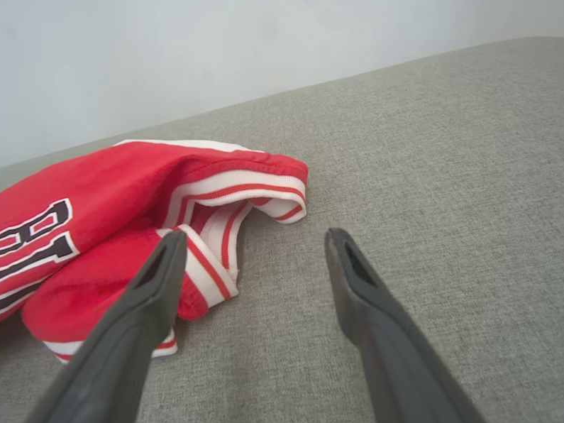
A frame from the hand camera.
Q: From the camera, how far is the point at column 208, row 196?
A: 17.4 centimeters
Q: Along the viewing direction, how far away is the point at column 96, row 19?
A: 46.1 centimeters
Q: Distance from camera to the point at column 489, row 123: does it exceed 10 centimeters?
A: Yes
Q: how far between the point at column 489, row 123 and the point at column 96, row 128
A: 55.0 centimeters
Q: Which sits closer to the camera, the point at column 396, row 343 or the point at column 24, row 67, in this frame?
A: The point at column 396, row 343
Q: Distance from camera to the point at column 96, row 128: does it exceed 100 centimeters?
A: No
